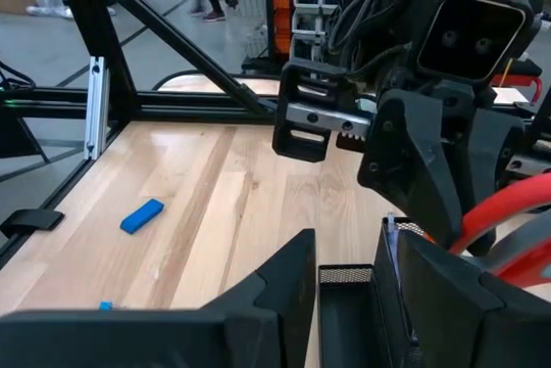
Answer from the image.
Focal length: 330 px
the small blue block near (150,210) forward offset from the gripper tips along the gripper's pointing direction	26.0 cm.
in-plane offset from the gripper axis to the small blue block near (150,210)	Left: 21.7 cm / down: 11.0 cm.
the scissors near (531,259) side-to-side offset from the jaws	Right: 6.9 cm.
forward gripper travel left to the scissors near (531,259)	1.2 cm.
